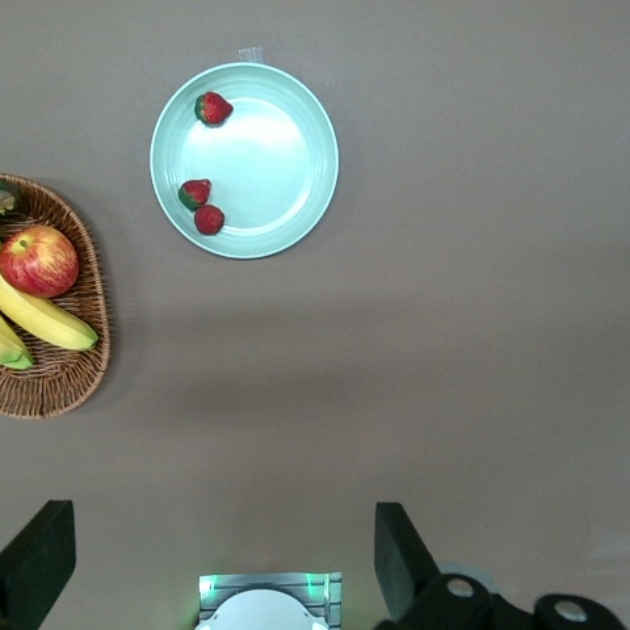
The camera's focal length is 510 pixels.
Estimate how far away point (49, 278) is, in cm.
51.5
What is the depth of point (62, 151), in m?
0.551
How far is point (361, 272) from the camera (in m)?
0.585
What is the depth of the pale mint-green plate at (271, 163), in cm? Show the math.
Real size ≈ 19.7 cm
Opposite edges: (244, 63), (244, 257)
Apparent size = 257 − 63 = 194 px
Distance = focal length × real size / apparent size = 510 × 19.7 / 194 = 51.8 cm
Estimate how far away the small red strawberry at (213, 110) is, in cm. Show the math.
Real size ≈ 3.2 cm
Opposite edges: (198, 97), (223, 119)
Apparent size = √((223 − 198)² + (119 − 97)²) = 33 px
Distance = focal length × real size / apparent size = 510 × 3.2 / 33 = 49.5 cm
